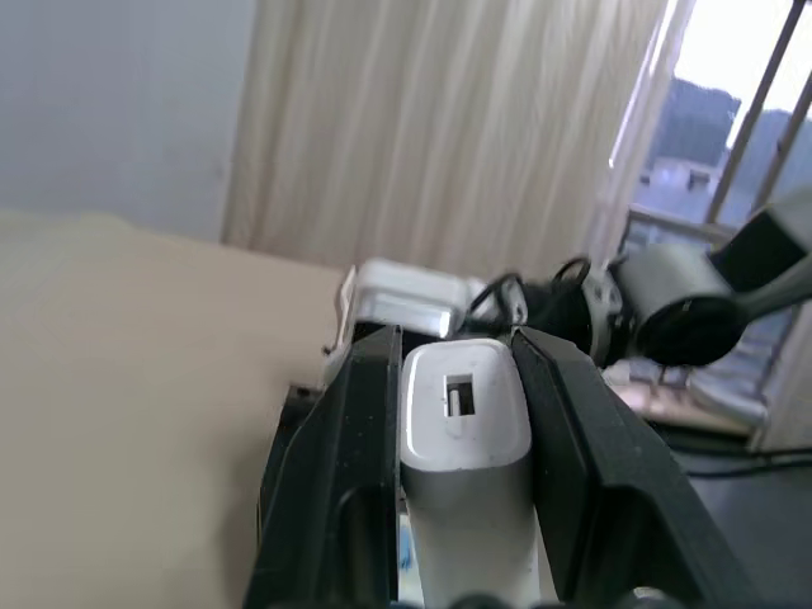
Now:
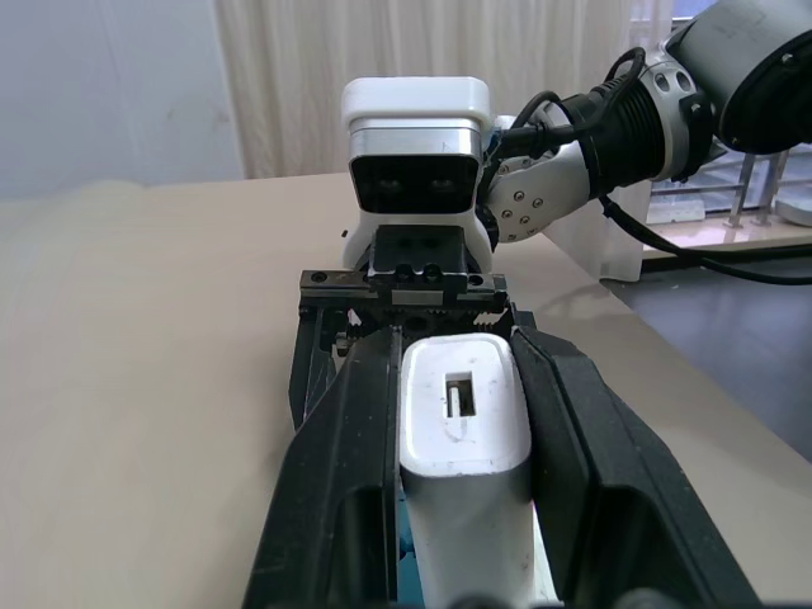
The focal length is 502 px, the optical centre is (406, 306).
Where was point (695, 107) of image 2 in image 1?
[617, 323]
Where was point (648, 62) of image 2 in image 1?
[591, 275]
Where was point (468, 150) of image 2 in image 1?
[445, 332]
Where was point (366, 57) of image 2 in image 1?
[366, 160]
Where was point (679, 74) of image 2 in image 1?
[612, 291]
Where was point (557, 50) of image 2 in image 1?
[532, 203]
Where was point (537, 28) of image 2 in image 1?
[519, 181]
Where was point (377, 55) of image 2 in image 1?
[376, 161]
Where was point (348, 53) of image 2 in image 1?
[351, 152]
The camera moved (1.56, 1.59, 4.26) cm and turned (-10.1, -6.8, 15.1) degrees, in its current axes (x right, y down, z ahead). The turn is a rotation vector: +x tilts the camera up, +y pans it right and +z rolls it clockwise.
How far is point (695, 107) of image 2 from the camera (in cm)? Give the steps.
Same point in image 1: (617, 323)
Lens distortion: small
Corrected for the turn = (617, 323) rotated by (10.1, 6.8, -15.1) degrees = (681, 164)
Disparity in y = 164 − 107 = 57 px
Pixels from centre = 164 − 306 = -142 px
Depth = (focal length × move down − pixels from centre × move ahead) ÷ disparity = (502 × 1.59 − (-142) × 4.26) ÷ 57 = (798.18 − (-604.92)) ÷ 57 = 1403.1 ÷ 57 = 24.6 cm
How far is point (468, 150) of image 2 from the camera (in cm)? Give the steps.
Same point in image 1: (445, 332)
Lens distortion: small
Corrected for the turn = (445, 332) rotated by (10.1, 6.8, -15.1) degrees = (500, 224)
Disparity in y = 224 − 150 = 74 px
Pixels from centre = 224 − 306 = -82 px
Depth = (focal length × move down − pixels from centre × move ahead) ÷ disparity = (502 × 1.59 − (-82) × 4.26) ÷ 74 = (798.18 − (-349.32)) ÷ 74 = 1147.5 ÷ 74 = 15.5 cm
